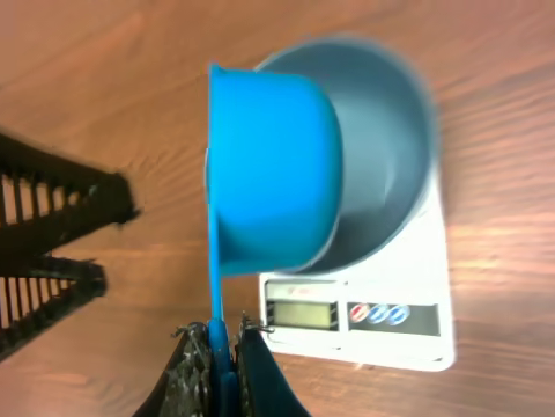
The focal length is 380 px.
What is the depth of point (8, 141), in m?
0.123
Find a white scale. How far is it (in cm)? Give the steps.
Pixel: (364, 313)
Opposite edges: (260, 288), (447, 272)
Size in the image = sqrt((447 - 260)^2 + (288 - 272)^2) = 188 px
True size ≈ 15.2 cm
Distance = focal length * true size / size in the image = 380 * 15.2 / 188 = 30.7 cm
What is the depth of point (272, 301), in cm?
33.9
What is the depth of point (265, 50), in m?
0.429
